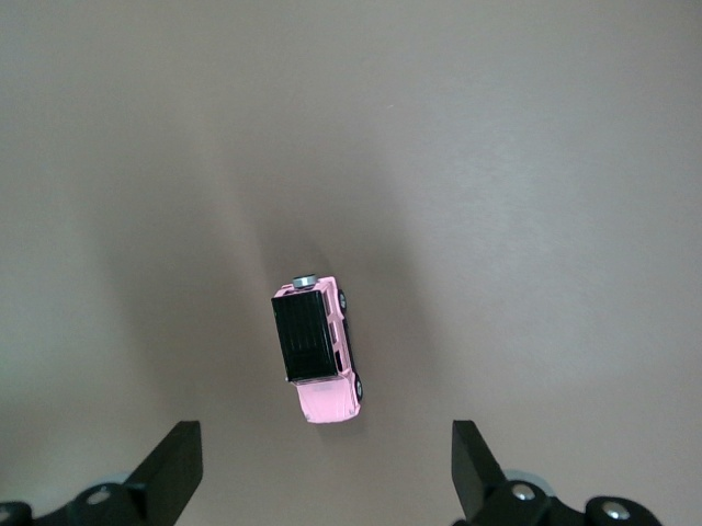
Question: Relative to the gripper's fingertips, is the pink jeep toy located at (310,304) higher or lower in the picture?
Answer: higher

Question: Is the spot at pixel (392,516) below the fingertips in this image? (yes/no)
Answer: yes

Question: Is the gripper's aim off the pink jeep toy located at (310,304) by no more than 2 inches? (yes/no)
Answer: yes

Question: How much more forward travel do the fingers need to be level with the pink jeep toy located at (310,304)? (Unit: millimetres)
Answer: 174 millimetres

